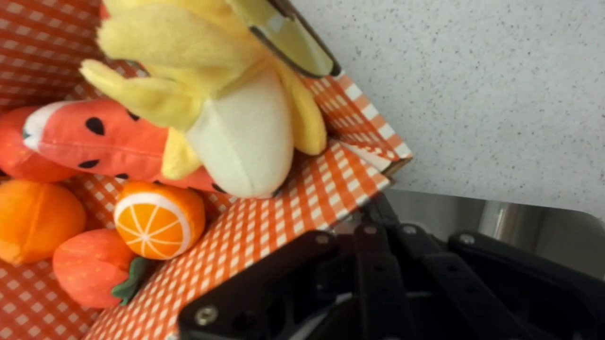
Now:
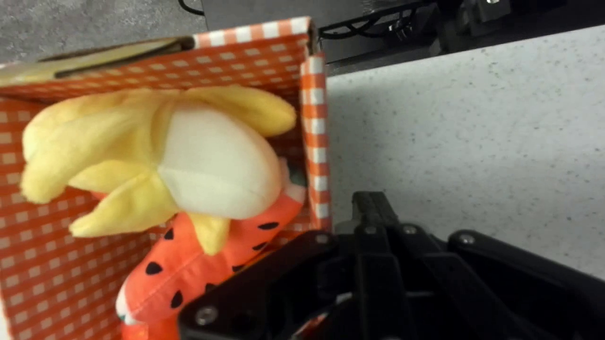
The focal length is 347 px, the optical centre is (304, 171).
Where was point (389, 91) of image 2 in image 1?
out of view
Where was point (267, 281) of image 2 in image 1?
on the gripper
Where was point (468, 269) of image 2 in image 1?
on the gripper
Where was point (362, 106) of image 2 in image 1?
out of view
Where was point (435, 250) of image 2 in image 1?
on the gripper
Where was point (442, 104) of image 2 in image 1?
out of view
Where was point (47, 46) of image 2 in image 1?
out of view
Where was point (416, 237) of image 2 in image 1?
on the gripper
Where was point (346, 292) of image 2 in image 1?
on the gripper
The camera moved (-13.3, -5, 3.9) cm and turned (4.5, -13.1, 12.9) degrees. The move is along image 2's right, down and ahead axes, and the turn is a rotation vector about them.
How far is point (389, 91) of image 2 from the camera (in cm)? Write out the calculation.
Same point in image 1: out of view, so can't triangulate
Depth by eye: about 21.3 cm
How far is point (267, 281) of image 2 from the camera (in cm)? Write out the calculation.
Same point in image 1: it moves with the camera, so can't triangulate
Depth by eye: about 9.8 cm
